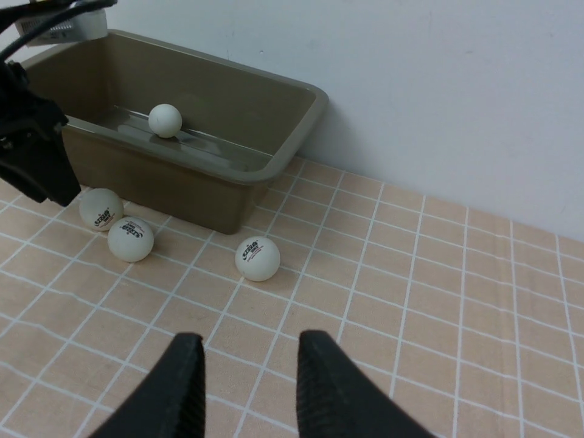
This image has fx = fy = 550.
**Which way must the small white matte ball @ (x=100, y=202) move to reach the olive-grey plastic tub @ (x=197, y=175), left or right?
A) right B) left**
A) right

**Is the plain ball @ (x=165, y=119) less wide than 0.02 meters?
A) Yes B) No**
B) No

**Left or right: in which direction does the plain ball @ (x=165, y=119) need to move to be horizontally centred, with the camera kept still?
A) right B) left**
A) right

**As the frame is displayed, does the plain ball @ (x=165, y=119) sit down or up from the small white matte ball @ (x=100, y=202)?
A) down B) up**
B) up

